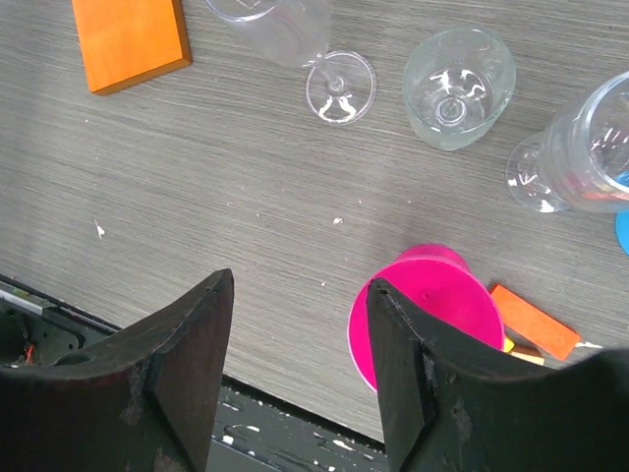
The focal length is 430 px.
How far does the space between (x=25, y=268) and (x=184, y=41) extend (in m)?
0.341

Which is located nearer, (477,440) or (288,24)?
(477,440)

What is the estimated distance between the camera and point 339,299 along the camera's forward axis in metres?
0.409

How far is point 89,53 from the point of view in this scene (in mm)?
450

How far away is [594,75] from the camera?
0.344m

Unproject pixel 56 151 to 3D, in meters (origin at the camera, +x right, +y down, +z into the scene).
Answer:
(-0.306, -0.100, 0.494)

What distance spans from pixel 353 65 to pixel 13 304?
49.1 centimetres

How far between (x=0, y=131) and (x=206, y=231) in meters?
0.314

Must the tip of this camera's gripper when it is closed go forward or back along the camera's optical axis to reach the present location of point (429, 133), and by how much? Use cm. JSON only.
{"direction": "forward", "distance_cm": 14.5}

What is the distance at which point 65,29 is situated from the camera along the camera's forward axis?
0.482m

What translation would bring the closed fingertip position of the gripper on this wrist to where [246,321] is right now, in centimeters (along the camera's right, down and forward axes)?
(-6.5, 7.0, 28.8)

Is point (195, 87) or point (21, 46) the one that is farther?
point (21, 46)

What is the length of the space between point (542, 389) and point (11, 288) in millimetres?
626

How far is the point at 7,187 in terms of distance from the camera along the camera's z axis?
518mm

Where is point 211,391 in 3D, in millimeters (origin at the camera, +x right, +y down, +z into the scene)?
(-29, 43, 117)

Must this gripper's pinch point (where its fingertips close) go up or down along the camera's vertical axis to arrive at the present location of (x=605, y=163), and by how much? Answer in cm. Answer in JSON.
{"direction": "up", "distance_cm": 5.6}

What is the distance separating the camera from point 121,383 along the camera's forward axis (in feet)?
0.195

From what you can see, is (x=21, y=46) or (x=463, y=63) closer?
(x=463, y=63)

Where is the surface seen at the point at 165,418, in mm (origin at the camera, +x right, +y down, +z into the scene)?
(-28, 34, 78)

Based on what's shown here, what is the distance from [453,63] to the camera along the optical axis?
273 millimetres

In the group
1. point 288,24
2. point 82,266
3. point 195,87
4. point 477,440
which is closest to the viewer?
point 477,440

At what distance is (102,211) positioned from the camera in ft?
1.574

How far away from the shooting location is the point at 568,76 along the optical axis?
0.349 metres

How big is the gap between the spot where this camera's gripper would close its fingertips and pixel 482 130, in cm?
18.9

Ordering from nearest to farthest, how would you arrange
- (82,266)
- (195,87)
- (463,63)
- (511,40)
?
(463,63), (511,40), (195,87), (82,266)

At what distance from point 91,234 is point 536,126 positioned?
470 mm

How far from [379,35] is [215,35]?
0.551 feet
